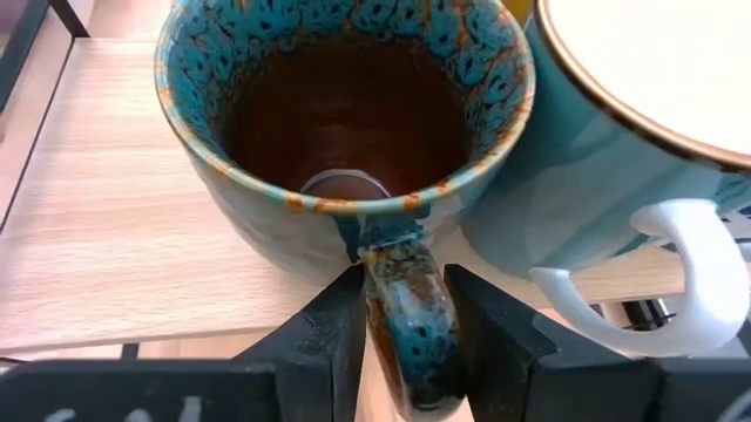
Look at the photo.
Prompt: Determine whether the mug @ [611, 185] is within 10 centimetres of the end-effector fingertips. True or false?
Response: true

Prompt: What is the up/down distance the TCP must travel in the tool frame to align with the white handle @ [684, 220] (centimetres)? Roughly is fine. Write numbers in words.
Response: up: two centimetres

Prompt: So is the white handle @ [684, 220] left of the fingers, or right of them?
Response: right

